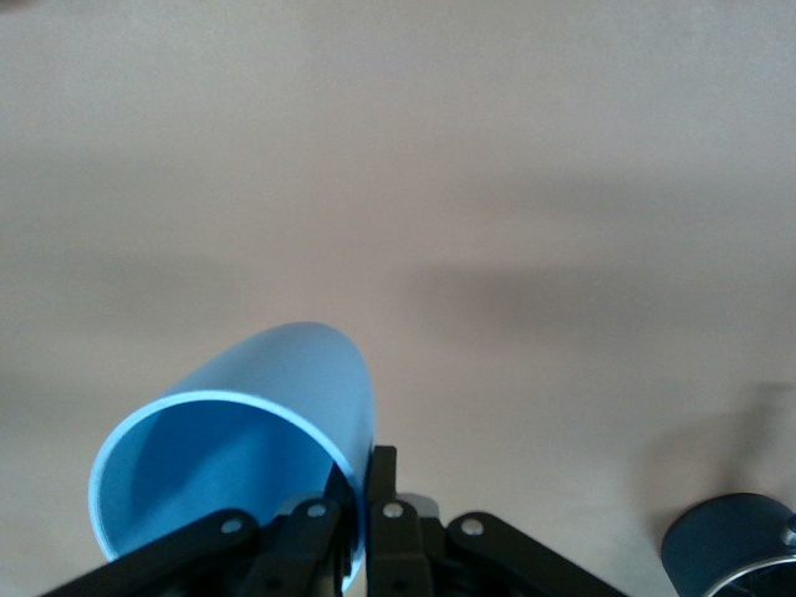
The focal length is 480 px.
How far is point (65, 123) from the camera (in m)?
0.382
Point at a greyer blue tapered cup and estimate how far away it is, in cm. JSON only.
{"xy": [250, 434], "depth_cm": 21.2}
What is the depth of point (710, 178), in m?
0.396
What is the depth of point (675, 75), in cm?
36.5
